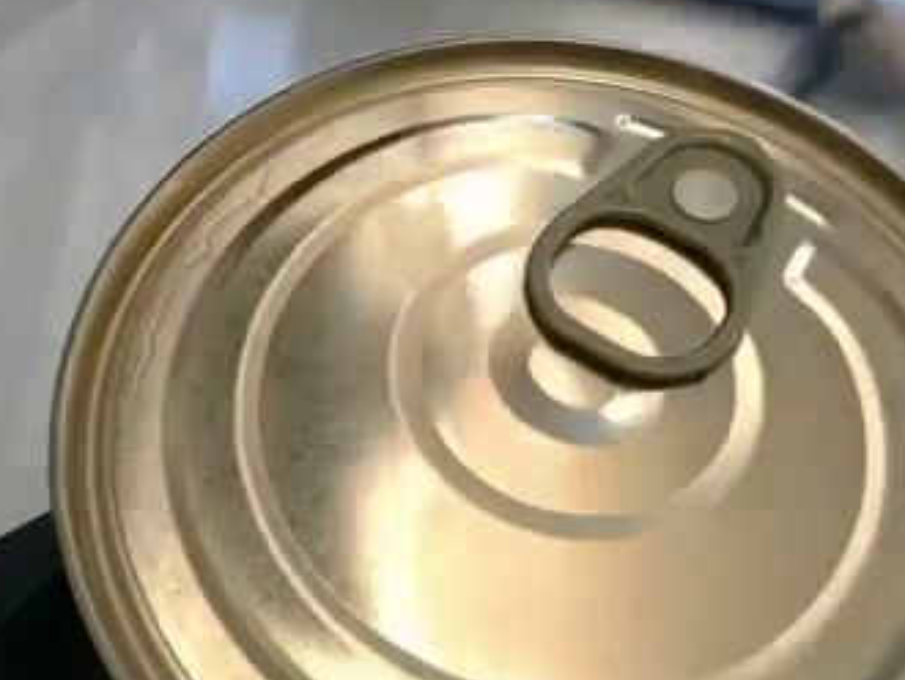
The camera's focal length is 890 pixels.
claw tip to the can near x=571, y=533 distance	3.9 centimeters
